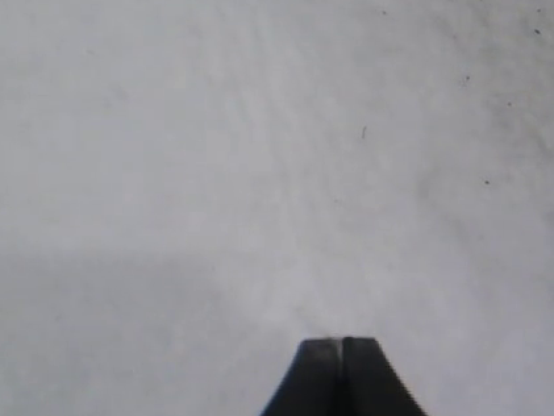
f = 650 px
**Question:** Please compare pixel [492, 177] and pixel [179, 208] and say which is nearer to the camera.
a. pixel [179, 208]
b. pixel [492, 177]
**Answer:** a

**Question:** Please compare pixel [88, 80] and pixel [33, 291] and say which is nearer to the camera.
a. pixel [33, 291]
b. pixel [88, 80]
**Answer:** a

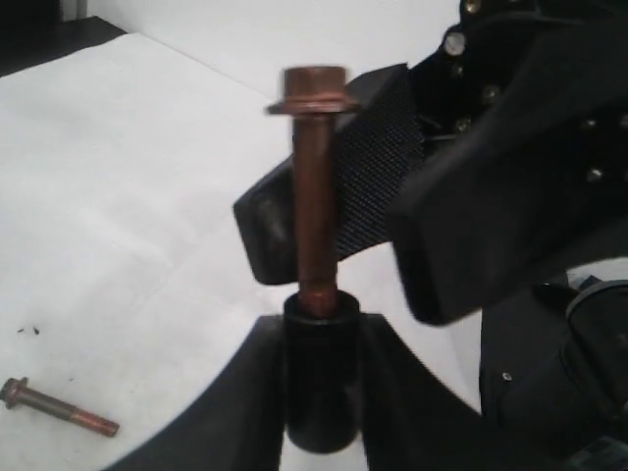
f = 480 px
**Question:** Please compare pixel [30, 347] and pixel [526, 227] and say which is nearer to the camera.
a. pixel [30, 347]
b. pixel [526, 227]
**Answer:** b

**Question:** Please compare pixel [559, 330] and pixel [250, 387] and say which is nearer to the camera.
a. pixel [559, 330]
b. pixel [250, 387]
**Answer:** b

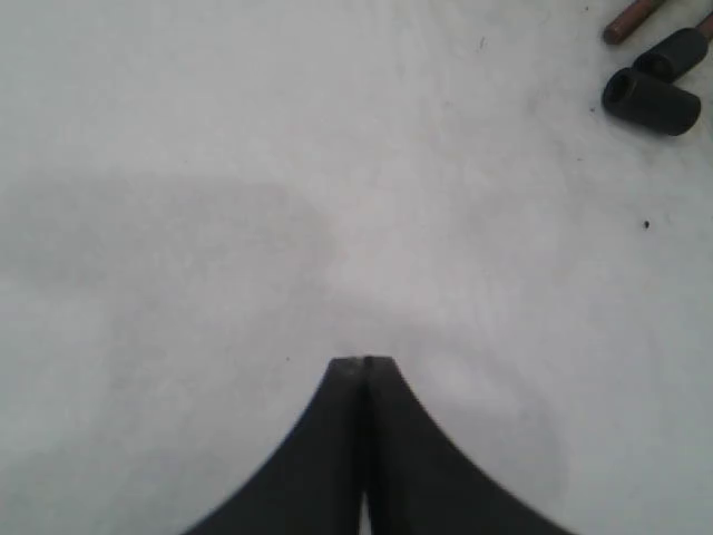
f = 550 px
**Question:** Please compare pixel [236, 518] and pixel [433, 362] and say which is nearer to the camera.
a. pixel [236, 518]
b. pixel [433, 362]
**Answer:** a

**Question:** Please compare pixel [341, 275] and pixel [358, 41] and say which is nearer to the camera.
a. pixel [358, 41]
b. pixel [341, 275]
**Answer:** b

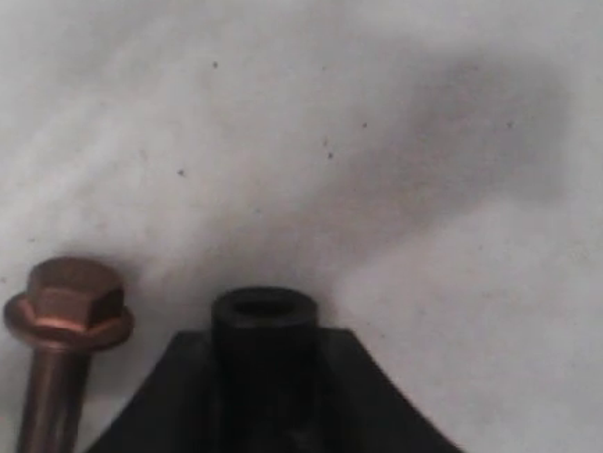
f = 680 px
**Question:** Please compare pixel [417, 402] and pixel [132, 364] and say which is nearer to the camera.
a. pixel [132, 364]
b. pixel [417, 402]
**Answer:** a

**Question:** Please compare pixel [560, 88] and pixel [68, 285] and say which is nearer to the camera.
a. pixel [560, 88]
b. pixel [68, 285]
**Answer:** b

